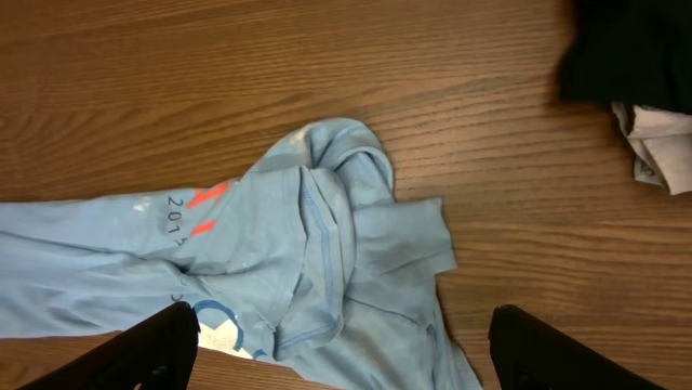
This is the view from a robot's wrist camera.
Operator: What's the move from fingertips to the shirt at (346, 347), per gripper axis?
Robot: 0.2 centimetres right, then 17.1 centimetres down, then 14.5 centimetres forward
